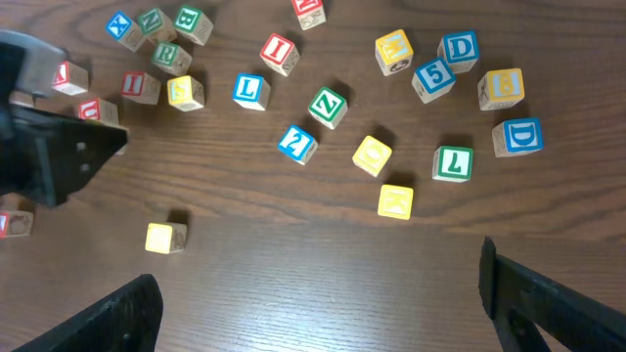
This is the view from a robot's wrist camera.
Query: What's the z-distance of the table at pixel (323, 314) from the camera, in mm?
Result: Approximately 338 mm.
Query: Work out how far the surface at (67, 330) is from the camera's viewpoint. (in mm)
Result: Approximately 65 mm.
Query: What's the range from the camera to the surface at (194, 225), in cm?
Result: Approximately 37.7 cm.
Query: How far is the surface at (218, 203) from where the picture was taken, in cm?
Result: Approximately 37.4 cm.
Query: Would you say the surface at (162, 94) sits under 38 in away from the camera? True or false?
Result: True.
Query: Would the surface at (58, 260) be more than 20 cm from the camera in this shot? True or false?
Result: True.
